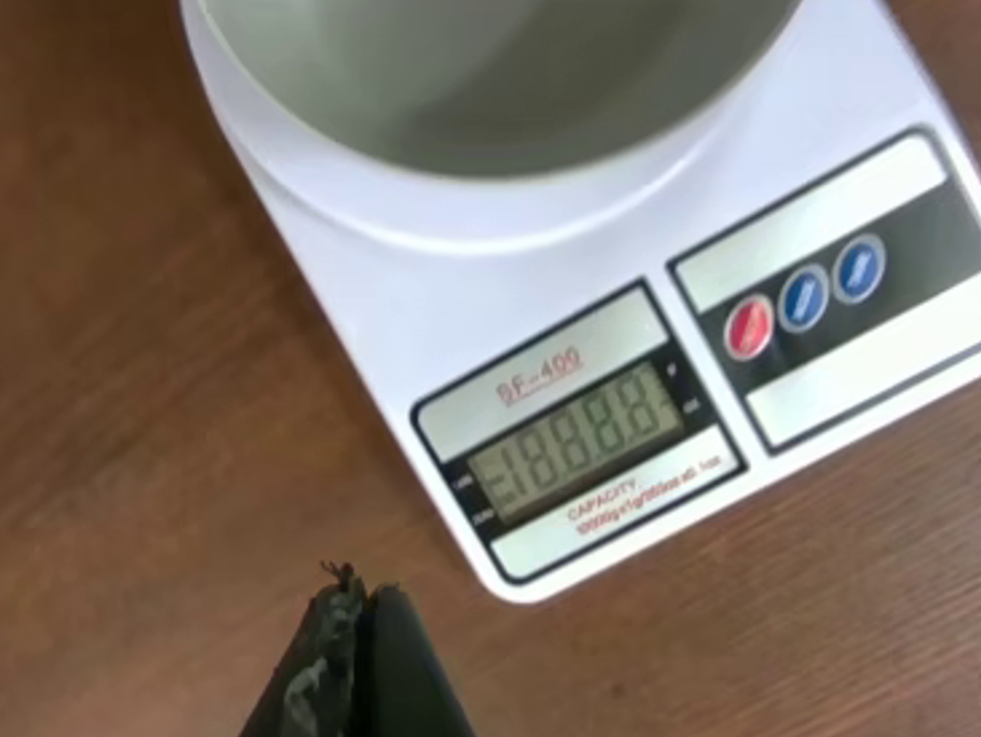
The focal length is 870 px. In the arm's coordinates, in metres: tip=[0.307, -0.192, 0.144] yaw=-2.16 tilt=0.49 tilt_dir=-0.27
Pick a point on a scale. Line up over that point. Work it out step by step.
Scale: pixel (636, 328)
Spot straight below the gripper: (459, 464)
Gap right in the picture: about 0.044 m
Gap up in the picture: about 0.035 m
Picture right, in the arm's axes = (cos(yaw), sin(yaw)) = (cos(-2.16), sin(-2.16)) = (-0.556, -0.831)
Picture up, in the arm's axes = (-sin(yaw), cos(yaw)) = (0.831, -0.556)
Move = gap right * picture right + gap up * picture up = 0.044 * (-0.556, -0.831) + 0.035 * (0.831, -0.556) = (0.005, -0.056) m
Goal = tip + move = (0.307, -0.192) + (0.005, -0.056) = (0.312, -0.248) m
Distance to move = sqrt(0.005^2 + (-0.056)^2) = 0.056 m
Lined up to begin with (within 0.02 m)? 0.056 >= 0.02, so no
